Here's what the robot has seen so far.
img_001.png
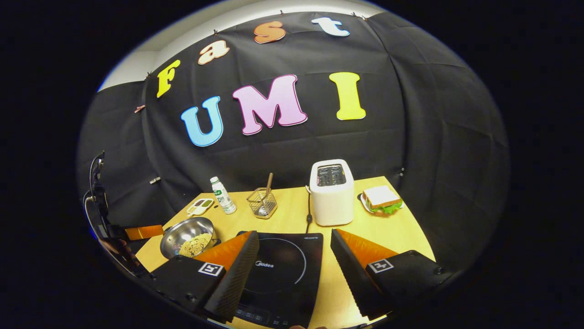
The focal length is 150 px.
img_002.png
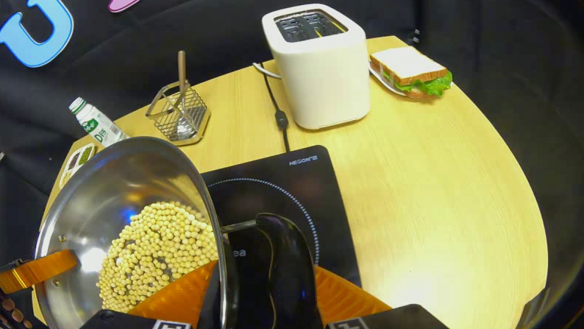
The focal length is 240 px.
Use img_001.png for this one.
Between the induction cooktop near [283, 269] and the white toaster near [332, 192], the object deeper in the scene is the white toaster.
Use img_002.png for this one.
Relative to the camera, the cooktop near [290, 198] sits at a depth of 27.1 cm.
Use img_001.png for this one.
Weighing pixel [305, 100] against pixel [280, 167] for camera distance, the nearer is pixel [305, 100].
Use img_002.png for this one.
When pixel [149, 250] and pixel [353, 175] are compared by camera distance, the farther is pixel [353, 175].
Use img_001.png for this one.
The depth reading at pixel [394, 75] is 61.2 cm.
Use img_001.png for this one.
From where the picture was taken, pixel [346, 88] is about 68.7 cm away.
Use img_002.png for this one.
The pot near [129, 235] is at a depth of 20.5 cm.
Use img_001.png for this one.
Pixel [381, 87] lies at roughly 66.1 cm from the camera.
